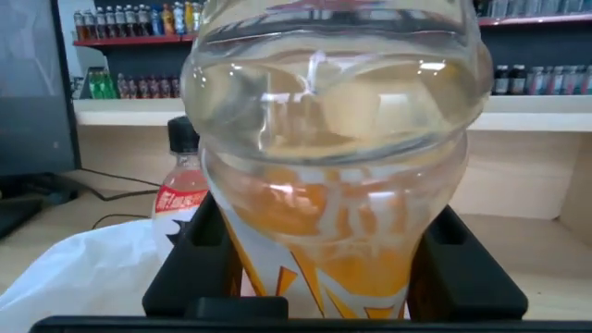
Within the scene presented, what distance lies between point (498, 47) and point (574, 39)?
14.25 inches

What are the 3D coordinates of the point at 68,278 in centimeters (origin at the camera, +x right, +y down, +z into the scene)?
(-14.1, 7.1, 18.9)

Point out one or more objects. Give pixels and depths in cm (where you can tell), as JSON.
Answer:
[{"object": "bag", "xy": [75, 272], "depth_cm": 19.3}, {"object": "pink bottle", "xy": [181, 196], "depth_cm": 16.7}, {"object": "held bottle", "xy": [334, 158]}]

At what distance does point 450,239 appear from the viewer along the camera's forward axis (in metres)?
0.086

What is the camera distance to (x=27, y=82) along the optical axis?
39.8 cm

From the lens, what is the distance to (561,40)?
1.638 meters

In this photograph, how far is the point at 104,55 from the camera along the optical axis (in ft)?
6.763

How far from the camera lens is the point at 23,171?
0.412m

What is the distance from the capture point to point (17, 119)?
0.402m

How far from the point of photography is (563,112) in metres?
0.305

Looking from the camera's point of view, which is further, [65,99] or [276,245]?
[65,99]

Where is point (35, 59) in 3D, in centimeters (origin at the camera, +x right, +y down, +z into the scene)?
(-33.8, -13.9, 39.6)

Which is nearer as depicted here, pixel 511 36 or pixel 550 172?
pixel 550 172

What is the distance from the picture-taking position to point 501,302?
6.4cm

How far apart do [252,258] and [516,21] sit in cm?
201.0

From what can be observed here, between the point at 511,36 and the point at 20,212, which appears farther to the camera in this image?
the point at 511,36

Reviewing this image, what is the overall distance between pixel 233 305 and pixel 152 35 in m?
2.229

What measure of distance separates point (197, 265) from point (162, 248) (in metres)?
0.114
